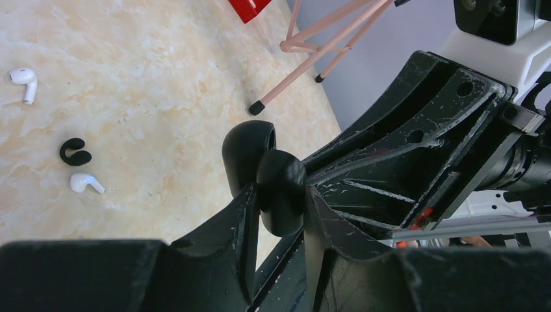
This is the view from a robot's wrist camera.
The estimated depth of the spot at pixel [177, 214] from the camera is 34.0cm.
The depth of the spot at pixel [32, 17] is 27.1cm.
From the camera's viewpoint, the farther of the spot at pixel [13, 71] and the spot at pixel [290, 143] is the spot at pixel [290, 143].
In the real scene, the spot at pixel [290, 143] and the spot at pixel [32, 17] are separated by 42.1cm, point to point.
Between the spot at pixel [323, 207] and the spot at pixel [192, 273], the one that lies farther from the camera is the spot at pixel [323, 207].
